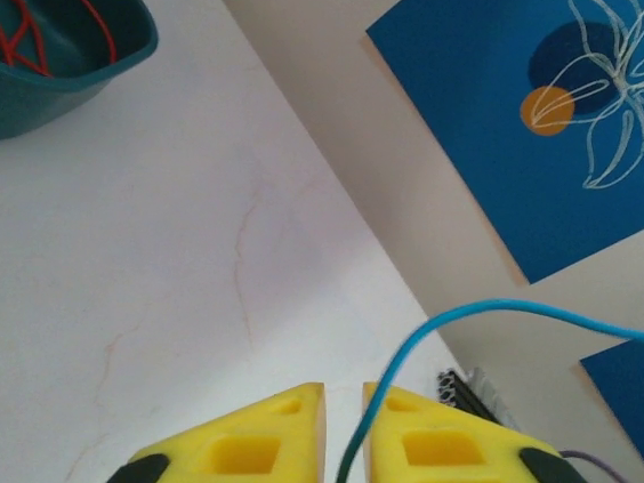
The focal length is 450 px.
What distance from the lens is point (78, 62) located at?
316 mm

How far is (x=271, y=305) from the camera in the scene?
1.165 ft

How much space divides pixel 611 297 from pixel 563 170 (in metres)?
0.178

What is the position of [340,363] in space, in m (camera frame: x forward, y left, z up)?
(0.388, -0.016, -0.105)

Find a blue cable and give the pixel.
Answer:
(484,307)

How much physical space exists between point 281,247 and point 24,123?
22.1cm

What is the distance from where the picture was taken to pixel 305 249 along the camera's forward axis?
0.441m

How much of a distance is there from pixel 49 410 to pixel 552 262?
0.579 meters

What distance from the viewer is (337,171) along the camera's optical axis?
2.196 feet

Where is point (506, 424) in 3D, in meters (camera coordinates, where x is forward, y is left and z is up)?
(0.623, -0.260, -0.258)

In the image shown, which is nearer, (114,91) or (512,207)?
(114,91)

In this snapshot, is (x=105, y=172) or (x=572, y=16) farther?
(x=572, y=16)

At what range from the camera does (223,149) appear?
0.419 metres

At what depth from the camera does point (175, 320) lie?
0.276 m

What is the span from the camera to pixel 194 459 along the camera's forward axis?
0.063m

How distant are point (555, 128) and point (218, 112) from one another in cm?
41.0

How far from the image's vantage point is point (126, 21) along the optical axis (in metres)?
0.306

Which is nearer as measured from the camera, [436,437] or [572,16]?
[436,437]
